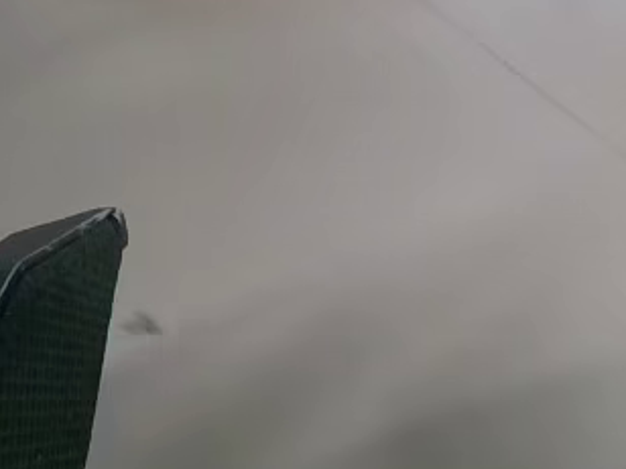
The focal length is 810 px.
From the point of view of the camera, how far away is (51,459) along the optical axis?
0.079m

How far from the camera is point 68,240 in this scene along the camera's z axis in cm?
8.6

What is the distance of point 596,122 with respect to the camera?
311mm

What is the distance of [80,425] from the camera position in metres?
0.088

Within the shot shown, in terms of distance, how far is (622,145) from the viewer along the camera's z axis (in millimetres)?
303

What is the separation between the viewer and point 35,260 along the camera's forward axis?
7.9 centimetres
